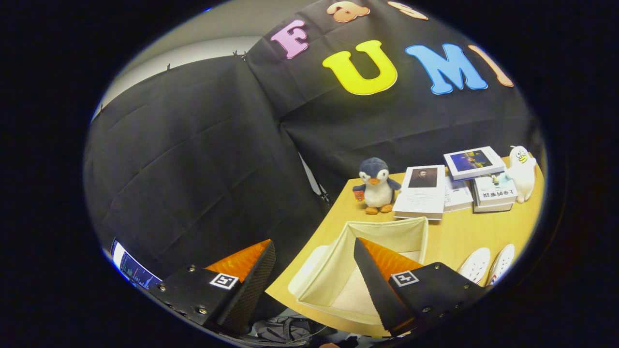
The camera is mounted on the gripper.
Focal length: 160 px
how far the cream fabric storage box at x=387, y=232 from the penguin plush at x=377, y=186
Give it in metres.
0.25m.
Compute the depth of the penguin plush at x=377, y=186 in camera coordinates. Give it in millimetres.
540mm.
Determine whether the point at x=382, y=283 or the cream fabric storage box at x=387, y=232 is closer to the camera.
The point at x=382, y=283.
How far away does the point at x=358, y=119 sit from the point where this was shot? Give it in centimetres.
77cm.
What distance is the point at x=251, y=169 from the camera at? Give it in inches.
33in.
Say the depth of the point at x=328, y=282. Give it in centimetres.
29cm.
